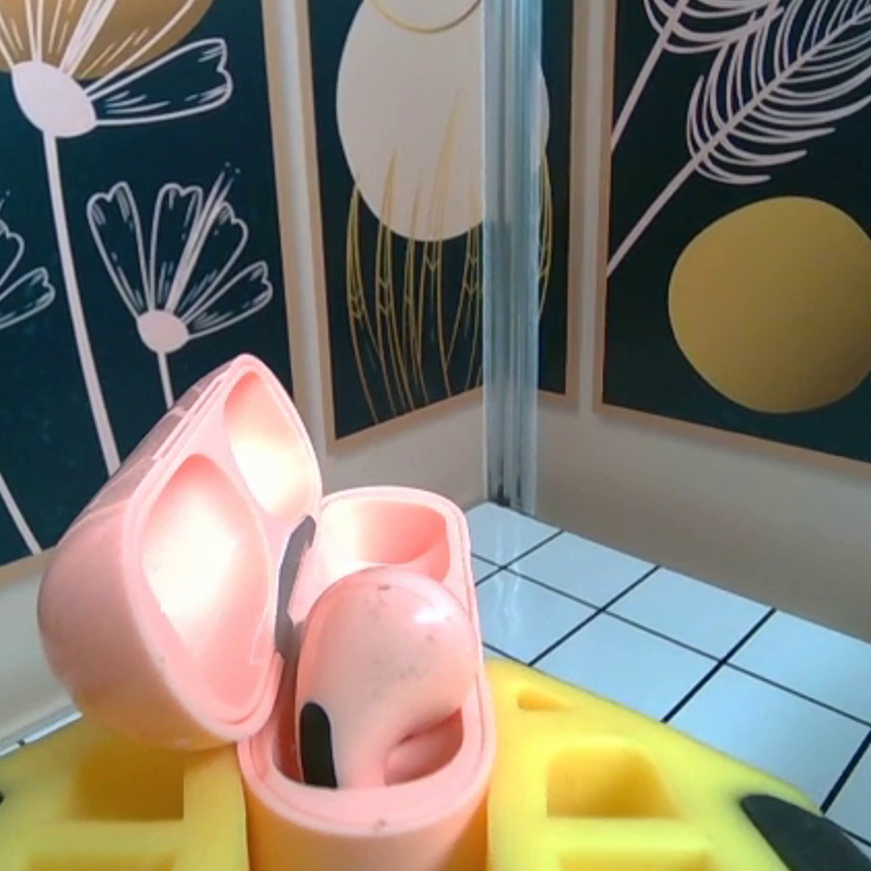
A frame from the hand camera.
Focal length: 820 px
straight-line distance the lid at (x=201, y=519) to the pink earbud at (x=389, y=649): 2.2 cm
grip width for the pink earbud: 1.5 cm
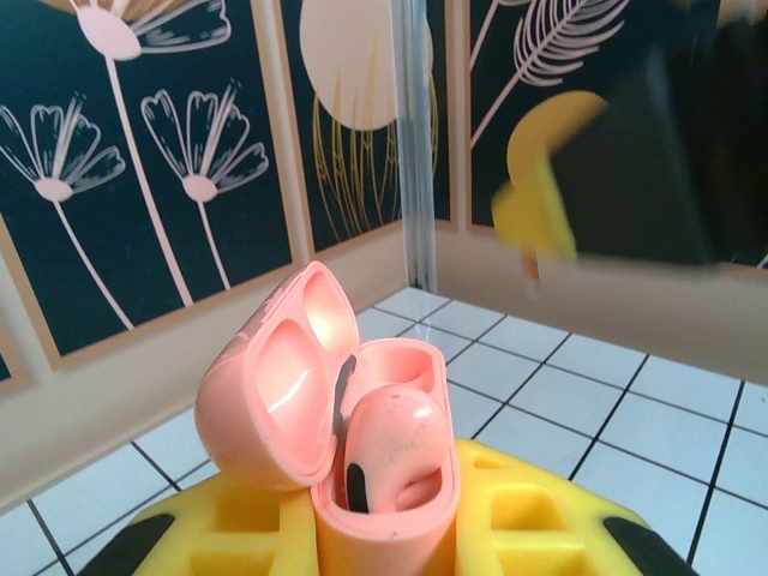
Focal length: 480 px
straight-line distance the coral-pink charging case at (x=259, y=438) to the glossy coral-pink stemmed earbud at (x=399, y=431): 1.9 cm
grip width for the glossy coral-pink stemmed earbud: 1.5 cm
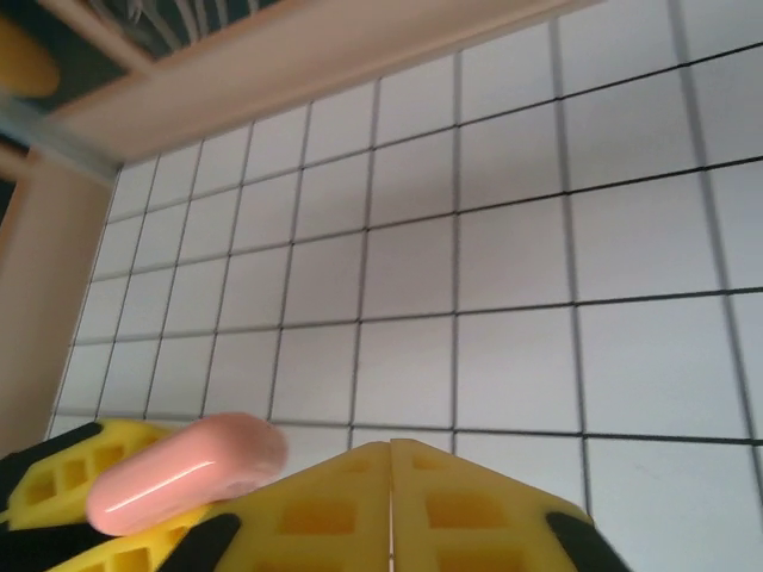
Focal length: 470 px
grip width for the pale pink case: 2.4 cm
